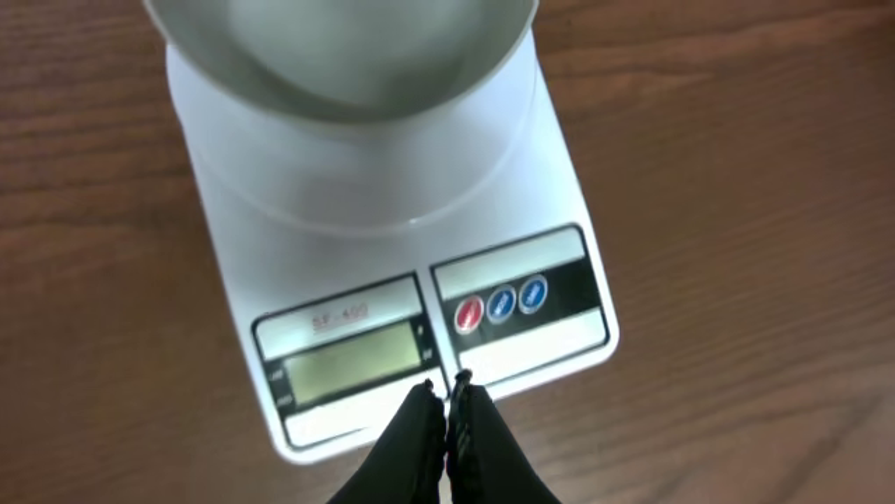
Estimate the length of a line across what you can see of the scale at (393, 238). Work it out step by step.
Actual span ~ 15.1 cm
Edge pixels: (218, 261), (571, 164)
Apparent span = sqrt((571 - 218)**2 + (261 - 164)**2) = 366 px
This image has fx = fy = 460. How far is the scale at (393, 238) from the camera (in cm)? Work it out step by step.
Distance from the camera = focal length * actual span / apparent span = 460 * 15.1 / 366 = 19.0 cm
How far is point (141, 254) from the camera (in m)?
0.195
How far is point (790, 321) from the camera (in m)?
0.228
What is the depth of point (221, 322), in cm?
19.6
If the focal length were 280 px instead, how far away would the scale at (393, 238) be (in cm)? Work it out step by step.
Distance from the camera = focal length * actual span / apparent span = 280 * 15.1 / 366 = 11.6 cm
